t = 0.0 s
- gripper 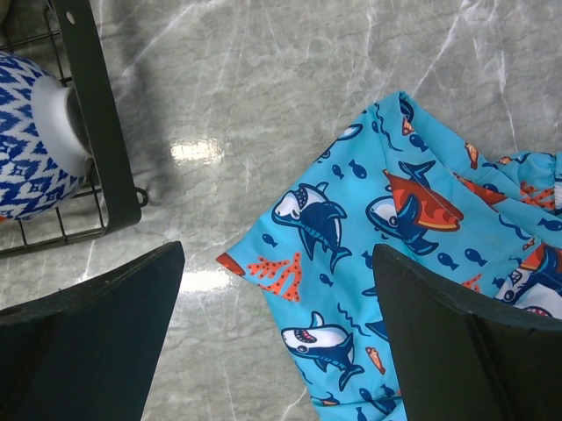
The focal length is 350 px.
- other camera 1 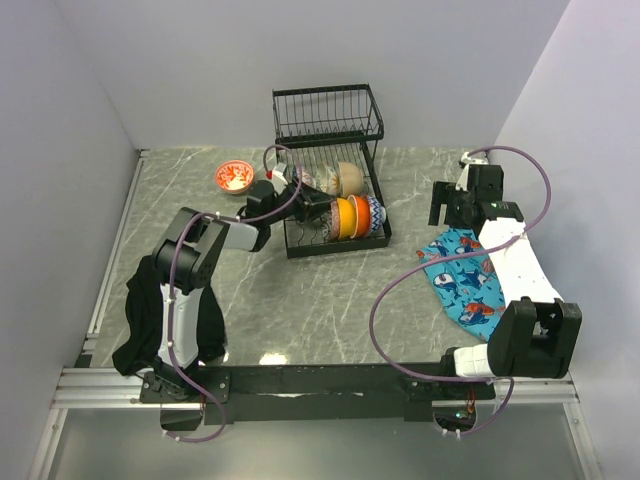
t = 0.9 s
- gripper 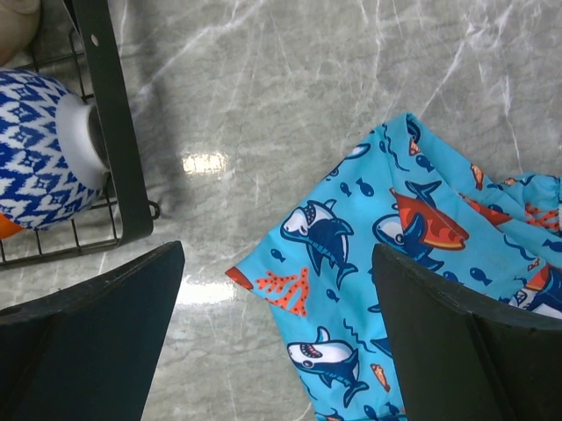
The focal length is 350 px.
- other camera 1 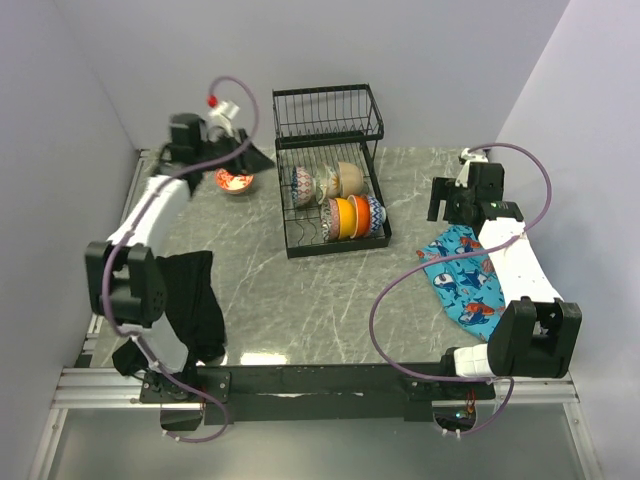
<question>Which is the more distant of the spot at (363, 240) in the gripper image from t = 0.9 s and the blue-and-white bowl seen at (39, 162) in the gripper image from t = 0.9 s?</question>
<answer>Between the blue-and-white bowl seen at (39, 162) in the gripper image from t = 0.9 s and the spot at (363, 240) in the gripper image from t = 0.9 s, the one that lies farther from the camera is the spot at (363, 240) in the gripper image from t = 0.9 s.</answer>
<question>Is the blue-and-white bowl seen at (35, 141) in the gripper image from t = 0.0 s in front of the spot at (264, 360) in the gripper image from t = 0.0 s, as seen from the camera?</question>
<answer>yep</answer>
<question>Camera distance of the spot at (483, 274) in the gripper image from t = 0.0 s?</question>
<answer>The range from the camera to the spot at (483, 274) in the gripper image from t = 0.0 s is 0.246m.</answer>
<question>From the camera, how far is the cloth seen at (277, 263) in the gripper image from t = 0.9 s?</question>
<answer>The cloth seen at (277, 263) in the gripper image from t = 0.9 s sits 0.272m from the camera.</answer>
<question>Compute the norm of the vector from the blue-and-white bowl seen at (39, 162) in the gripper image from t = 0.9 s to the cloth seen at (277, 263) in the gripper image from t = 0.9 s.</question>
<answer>As the crow flies, the blue-and-white bowl seen at (39, 162) in the gripper image from t = 0.9 s to the cloth seen at (277, 263) in the gripper image from t = 0.9 s is 0.173m.</answer>
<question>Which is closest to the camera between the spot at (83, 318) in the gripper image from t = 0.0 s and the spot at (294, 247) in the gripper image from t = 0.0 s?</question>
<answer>For the spot at (83, 318) in the gripper image from t = 0.0 s versus the spot at (294, 247) in the gripper image from t = 0.0 s, closer to the camera is the spot at (83, 318) in the gripper image from t = 0.0 s.</answer>
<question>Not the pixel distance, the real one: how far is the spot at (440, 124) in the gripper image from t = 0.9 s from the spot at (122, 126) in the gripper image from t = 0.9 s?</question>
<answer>Between the spot at (440, 124) in the gripper image from t = 0.9 s and the spot at (122, 126) in the gripper image from t = 0.9 s, the distance is 0.260m.</answer>
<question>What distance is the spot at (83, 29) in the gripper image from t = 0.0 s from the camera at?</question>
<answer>The distance from the camera to the spot at (83, 29) in the gripper image from t = 0.0 s is 0.250m.</answer>
